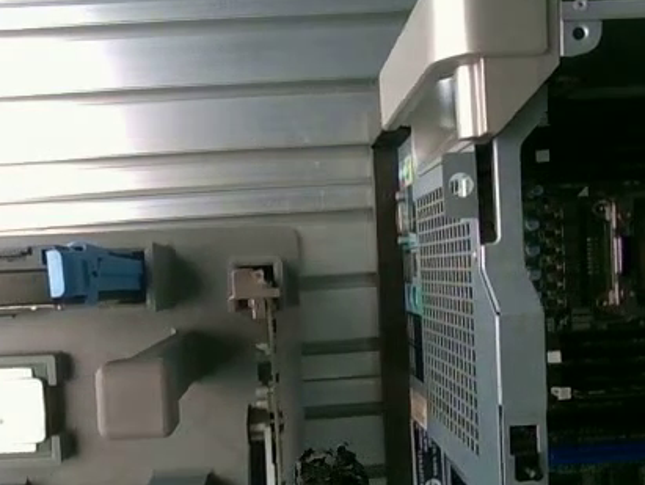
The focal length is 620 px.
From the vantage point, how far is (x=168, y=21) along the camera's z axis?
0.380m

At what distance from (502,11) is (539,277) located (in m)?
0.188

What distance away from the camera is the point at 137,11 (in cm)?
37.9

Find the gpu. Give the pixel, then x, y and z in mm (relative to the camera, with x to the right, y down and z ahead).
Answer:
(258, 452), at (-31, 102, 292)

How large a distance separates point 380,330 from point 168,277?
129 millimetres

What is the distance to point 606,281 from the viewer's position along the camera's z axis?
0.371m

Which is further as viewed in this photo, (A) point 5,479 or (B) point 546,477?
(A) point 5,479

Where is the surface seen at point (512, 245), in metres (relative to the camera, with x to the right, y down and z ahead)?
(0.070, 0.001, 0.230)

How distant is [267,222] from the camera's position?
0.379m

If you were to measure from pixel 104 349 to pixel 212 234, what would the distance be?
9.5cm

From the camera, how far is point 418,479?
0.361 meters

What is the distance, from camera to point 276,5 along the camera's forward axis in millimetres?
384

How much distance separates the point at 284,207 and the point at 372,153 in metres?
0.063

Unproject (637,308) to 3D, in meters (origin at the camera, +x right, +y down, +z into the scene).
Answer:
(0.187, 0.040, 0.370)

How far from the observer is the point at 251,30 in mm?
382

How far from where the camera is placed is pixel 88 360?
361mm

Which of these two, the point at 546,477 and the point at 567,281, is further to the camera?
the point at 567,281
